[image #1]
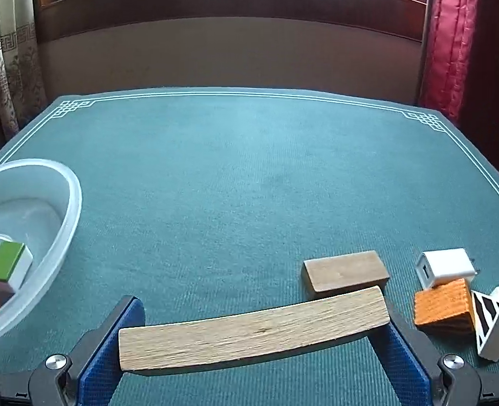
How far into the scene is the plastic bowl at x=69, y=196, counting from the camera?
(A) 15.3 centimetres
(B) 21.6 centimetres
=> (B)
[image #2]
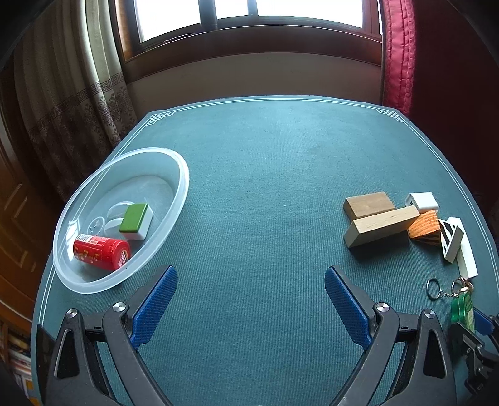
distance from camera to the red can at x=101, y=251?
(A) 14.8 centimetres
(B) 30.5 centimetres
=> (A)
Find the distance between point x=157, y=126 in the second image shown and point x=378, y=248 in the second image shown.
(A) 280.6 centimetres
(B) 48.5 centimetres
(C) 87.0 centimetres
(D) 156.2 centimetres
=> (B)
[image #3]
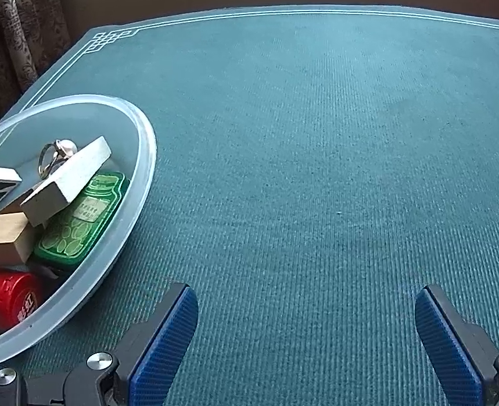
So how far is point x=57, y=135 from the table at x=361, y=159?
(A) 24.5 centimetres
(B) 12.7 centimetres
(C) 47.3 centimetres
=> (A)
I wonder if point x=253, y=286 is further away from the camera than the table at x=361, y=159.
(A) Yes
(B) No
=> (B)
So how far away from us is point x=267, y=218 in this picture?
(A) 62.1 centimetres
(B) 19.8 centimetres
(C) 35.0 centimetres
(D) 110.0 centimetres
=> (B)
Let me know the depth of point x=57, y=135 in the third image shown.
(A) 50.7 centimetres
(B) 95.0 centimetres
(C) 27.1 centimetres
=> (C)
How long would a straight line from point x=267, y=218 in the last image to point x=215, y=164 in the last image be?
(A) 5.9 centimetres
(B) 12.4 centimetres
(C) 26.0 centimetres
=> (A)
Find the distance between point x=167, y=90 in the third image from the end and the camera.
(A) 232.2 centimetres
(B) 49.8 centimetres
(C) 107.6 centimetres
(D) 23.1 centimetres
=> (B)
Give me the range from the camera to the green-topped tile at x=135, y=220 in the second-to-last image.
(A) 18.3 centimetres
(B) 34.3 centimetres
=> (A)
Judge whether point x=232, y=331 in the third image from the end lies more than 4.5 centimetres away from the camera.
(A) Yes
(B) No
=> (A)
